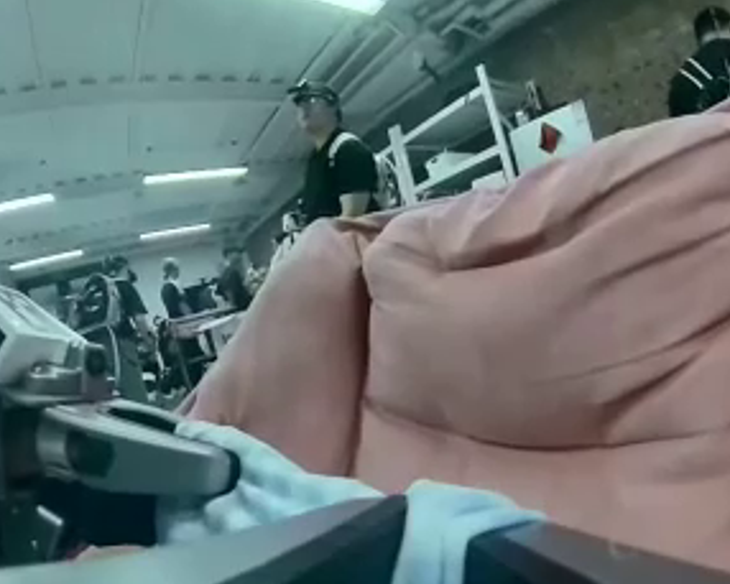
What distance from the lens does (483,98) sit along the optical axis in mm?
2399

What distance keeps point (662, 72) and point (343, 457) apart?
2876 mm

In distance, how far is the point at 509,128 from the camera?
7.550 ft

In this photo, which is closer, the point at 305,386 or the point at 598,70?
the point at 305,386

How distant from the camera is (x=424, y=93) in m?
3.472

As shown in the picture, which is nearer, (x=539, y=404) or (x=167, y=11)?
(x=539, y=404)

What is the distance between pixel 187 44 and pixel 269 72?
87.1 cm

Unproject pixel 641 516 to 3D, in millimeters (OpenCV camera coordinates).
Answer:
(144, 121, 154)

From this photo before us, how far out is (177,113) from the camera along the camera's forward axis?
11.757 feet

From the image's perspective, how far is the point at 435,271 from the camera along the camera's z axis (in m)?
0.305

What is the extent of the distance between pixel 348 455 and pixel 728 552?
0.975 ft

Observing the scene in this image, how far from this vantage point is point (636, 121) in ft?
6.746

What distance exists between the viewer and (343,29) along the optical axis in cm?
279.8

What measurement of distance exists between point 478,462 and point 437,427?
1.80 inches

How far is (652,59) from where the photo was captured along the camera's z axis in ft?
6.103

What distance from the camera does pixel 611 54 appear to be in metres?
2.067

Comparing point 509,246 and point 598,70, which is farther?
point 598,70

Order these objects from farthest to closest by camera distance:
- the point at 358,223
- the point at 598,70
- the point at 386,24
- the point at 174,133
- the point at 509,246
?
1. the point at 174,133
2. the point at 386,24
3. the point at 598,70
4. the point at 358,223
5. the point at 509,246

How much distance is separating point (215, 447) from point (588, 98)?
304.8cm

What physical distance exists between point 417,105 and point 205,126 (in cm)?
231.0

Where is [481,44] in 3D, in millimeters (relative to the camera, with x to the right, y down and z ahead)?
(927, -2116, 2851)

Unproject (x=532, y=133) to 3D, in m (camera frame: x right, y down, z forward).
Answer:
(0.997, -0.981, 2.115)

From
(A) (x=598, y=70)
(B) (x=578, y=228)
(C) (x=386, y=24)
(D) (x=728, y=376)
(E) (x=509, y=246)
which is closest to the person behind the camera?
(D) (x=728, y=376)
